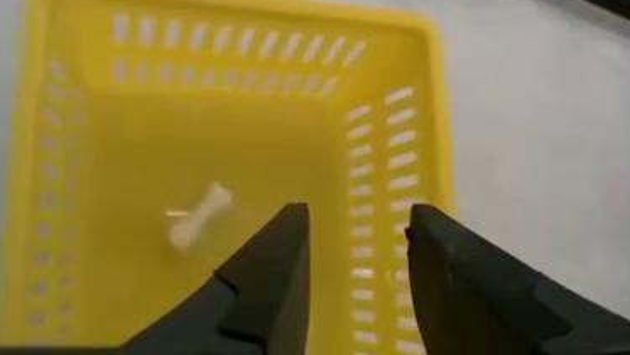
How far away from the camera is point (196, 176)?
7.46 inches

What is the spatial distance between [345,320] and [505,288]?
5.06 inches

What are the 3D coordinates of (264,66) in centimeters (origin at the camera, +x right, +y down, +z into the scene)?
(-1.6, -3.6, 17.7)

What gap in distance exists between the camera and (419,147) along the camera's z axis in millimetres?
167

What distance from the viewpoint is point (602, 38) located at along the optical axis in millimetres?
261

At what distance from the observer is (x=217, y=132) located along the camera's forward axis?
193 mm

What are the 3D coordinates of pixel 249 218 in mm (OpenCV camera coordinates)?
(-23, 14, 193)

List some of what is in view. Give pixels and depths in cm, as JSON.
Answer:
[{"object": "yellow basket", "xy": [120, 180], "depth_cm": 18.0}]

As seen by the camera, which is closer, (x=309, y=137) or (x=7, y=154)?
(x=7, y=154)

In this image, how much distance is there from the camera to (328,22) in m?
0.158

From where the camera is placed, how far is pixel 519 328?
0.064 m

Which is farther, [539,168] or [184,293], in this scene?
[539,168]

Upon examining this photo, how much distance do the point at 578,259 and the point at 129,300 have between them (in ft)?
0.601

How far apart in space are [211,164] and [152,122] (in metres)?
0.024

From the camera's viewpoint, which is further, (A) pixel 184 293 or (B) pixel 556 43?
(B) pixel 556 43

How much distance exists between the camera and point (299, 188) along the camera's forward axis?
200 millimetres

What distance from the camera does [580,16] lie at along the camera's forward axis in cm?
25.9

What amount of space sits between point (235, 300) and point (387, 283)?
11.7cm
